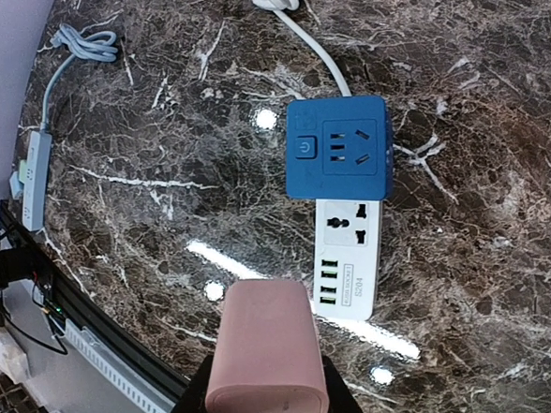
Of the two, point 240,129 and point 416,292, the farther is point 240,129.
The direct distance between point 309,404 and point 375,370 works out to 9.7 inches.
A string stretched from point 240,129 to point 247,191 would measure 2.4 inches.
